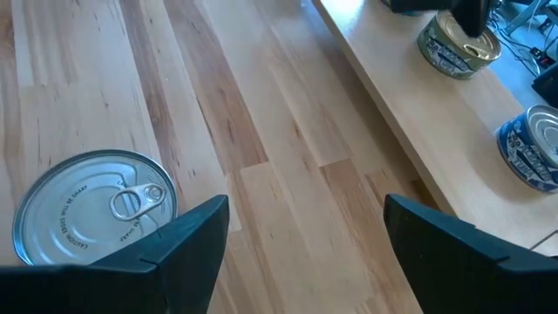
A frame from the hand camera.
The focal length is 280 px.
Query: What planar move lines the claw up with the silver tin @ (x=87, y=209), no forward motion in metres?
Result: Slide 0.131 m to the left and 0.034 m down.
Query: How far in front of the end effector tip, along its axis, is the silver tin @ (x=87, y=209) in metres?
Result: Close to 0.053 m.
